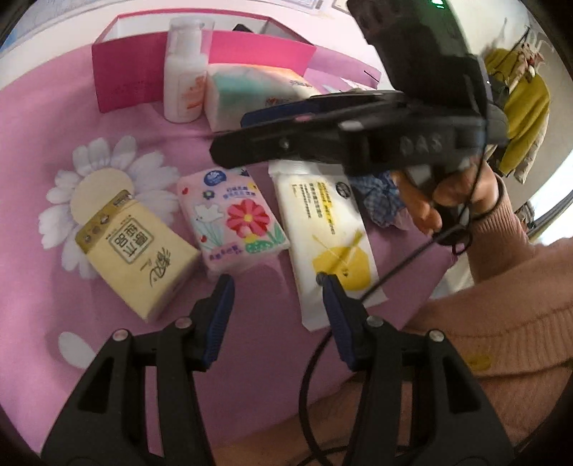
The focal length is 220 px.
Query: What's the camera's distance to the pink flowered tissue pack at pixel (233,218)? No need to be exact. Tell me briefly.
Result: 13cm or so.
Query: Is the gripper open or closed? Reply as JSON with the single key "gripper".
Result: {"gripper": "open"}
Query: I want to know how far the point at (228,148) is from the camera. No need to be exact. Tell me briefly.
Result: Roughly 10cm from the viewpoint.
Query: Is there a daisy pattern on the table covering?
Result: Yes, there are white daisies on the table covering.
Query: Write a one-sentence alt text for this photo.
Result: A black gripper and a person's hand on a black handheld device above a purple floral table with several small patterned packs.
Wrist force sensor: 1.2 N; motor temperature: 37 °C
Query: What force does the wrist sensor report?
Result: 1.2 N
